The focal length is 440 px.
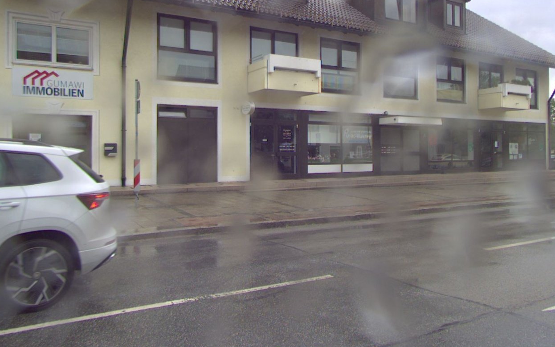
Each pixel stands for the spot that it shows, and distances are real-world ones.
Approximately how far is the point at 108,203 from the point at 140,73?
1045cm

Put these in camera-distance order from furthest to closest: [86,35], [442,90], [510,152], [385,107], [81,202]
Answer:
[510,152]
[442,90]
[385,107]
[86,35]
[81,202]

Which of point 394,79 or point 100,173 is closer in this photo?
point 100,173

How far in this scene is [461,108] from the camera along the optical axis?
22597 millimetres

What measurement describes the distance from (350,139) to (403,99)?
314 centimetres

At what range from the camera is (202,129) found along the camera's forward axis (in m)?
15.2

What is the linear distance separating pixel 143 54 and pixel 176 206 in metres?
5.93

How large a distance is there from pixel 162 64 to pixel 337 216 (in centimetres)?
813

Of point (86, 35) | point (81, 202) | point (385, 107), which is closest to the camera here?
point (81, 202)

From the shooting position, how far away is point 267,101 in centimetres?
1650

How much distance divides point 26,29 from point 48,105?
2.33 m

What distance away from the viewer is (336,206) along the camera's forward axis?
11249 mm

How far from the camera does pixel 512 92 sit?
22.7m

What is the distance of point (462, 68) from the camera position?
2258cm

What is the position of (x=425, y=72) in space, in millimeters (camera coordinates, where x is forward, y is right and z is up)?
(21035, 7027, 4632)

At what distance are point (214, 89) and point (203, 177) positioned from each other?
3021 millimetres

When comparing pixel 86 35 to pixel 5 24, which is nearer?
pixel 5 24

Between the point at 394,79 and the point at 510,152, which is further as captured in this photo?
the point at 510,152

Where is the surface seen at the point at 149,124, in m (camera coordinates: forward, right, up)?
(14.20, -4.22, 1.55)

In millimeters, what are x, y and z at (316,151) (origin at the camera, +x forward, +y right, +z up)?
(18162, 1610, 874)

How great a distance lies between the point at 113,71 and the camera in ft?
44.1

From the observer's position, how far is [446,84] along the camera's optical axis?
73.1ft

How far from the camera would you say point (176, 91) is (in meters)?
14.6
